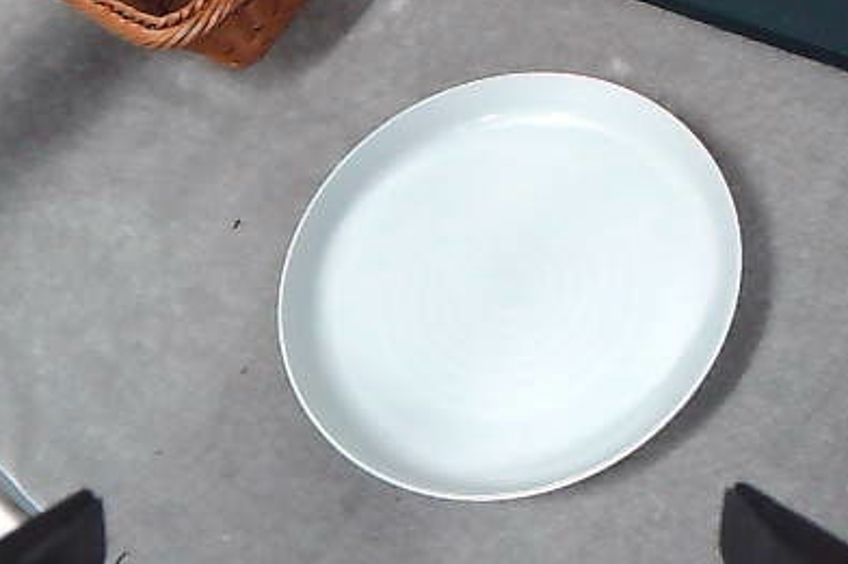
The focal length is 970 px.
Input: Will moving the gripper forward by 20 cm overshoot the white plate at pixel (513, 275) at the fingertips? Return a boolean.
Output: False
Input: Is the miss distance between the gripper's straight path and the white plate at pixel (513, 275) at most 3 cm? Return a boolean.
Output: False
